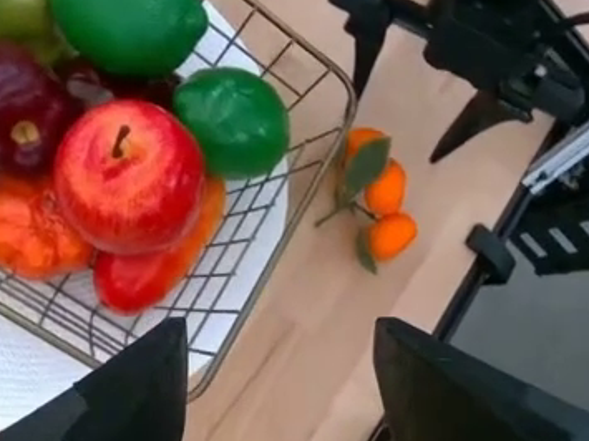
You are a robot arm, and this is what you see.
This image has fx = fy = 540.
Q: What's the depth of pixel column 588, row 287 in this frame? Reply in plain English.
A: From the viewpoint of this photo, pixel column 588, row 287 is 1962 millimeters away.
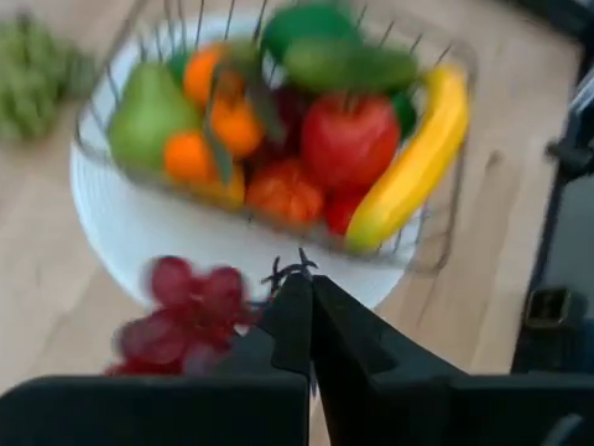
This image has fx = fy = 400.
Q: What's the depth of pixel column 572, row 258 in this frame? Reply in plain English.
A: From the viewpoint of this photo, pixel column 572, row 258 is 1653 millimeters away.
